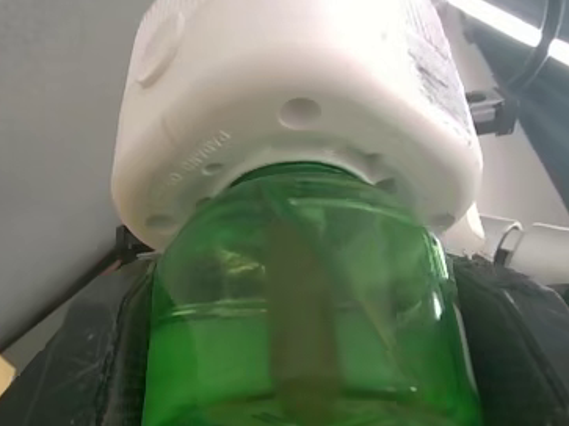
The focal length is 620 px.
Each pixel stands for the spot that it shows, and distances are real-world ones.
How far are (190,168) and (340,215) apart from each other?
0.087ft

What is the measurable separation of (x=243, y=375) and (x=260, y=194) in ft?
0.072

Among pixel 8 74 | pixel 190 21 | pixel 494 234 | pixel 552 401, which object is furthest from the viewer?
pixel 8 74

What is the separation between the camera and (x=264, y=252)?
7.4 cm

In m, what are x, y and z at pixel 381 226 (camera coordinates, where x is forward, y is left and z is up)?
(0.077, -0.012, -0.002)

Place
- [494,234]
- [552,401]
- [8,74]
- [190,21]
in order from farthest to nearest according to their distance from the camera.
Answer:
1. [8,74]
2. [494,234]
3. [190,21]
4. [552,401]

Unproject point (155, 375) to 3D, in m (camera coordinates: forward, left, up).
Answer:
(0.073, 0.015, -0.019)

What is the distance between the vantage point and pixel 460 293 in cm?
8.3

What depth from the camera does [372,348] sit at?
2.72 inches

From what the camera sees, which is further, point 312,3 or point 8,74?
point 8,74

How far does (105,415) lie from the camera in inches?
2.42

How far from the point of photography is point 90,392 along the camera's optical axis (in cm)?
6.3

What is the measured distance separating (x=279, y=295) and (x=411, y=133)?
0.103ft

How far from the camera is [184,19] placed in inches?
3.73

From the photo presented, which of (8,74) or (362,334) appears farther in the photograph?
(8,74)

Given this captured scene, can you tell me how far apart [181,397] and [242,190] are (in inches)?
1.03

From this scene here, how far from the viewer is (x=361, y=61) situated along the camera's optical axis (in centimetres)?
8.2

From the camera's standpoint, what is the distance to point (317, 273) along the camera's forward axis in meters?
0.073

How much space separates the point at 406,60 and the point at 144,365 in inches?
2.18

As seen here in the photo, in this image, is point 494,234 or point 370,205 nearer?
point 370,205

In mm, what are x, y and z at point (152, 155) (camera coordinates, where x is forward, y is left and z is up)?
(90, 19, 8)

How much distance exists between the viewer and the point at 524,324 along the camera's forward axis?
0.072 m

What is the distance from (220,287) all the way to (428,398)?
1.05 inches
